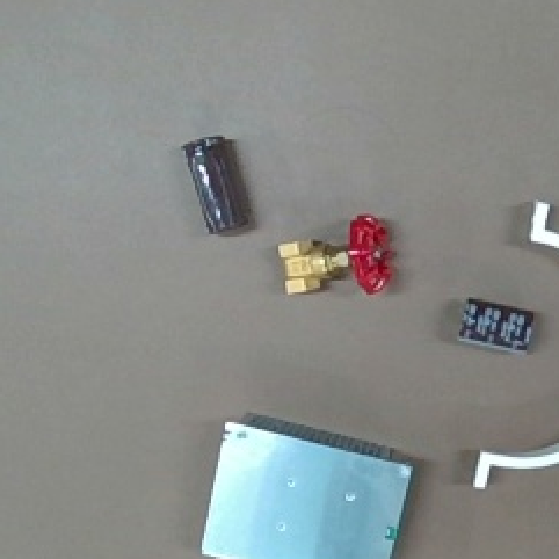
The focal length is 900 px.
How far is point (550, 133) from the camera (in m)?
0.597
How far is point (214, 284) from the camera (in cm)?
63.1
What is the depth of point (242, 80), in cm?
60.5
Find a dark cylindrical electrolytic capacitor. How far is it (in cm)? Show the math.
Pixel: (212, 156)
Endpoints: (204, 137), (233, 230)
Size in pixels = √((233 - 204)² + (230 - 137)²) = 97 px
Physical size ≈ 6.3 cm
Distance from the camera = focal length × physical size / size in pixels = 900 × 6.3 / 97 = 58.5 cm
